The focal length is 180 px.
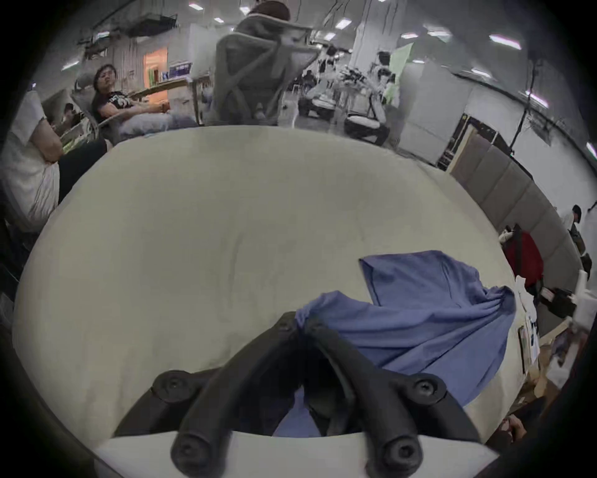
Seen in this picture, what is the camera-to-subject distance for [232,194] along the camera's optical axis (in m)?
0.338

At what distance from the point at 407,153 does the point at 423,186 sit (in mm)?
2761

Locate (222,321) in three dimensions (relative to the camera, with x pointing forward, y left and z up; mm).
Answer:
(187, 92, -99)

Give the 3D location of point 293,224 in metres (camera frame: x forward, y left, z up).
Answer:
(0.307, 0.008, 0.026)

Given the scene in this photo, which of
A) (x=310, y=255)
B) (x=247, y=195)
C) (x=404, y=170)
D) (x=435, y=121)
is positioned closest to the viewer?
(x=310, y=255)

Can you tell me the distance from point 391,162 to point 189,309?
798 mm

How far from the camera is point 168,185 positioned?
0.334 metres

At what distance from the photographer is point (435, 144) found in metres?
2.248

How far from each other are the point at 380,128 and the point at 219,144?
2.655m

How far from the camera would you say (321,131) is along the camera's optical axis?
7.777 feet

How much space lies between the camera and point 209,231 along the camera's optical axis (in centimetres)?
26.8

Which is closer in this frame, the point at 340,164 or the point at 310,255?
the point at 310,255

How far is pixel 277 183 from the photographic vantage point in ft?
1.252

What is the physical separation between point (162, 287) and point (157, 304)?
25mm

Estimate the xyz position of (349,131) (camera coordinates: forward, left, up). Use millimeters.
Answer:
(2395, -808, 1709)

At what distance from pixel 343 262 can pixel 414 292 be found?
0.136 meters

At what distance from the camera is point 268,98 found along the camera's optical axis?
762 mm

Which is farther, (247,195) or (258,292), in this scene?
(247,195)

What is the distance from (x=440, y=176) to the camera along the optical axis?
2.365 ft

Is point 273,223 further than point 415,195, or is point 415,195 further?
point 415,195

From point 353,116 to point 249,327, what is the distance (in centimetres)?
301.3

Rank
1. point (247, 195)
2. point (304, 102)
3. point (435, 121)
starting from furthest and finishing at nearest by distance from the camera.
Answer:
point (304, 102)
point (435, 121)
point (247, 195)

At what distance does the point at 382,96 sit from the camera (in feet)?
6.283
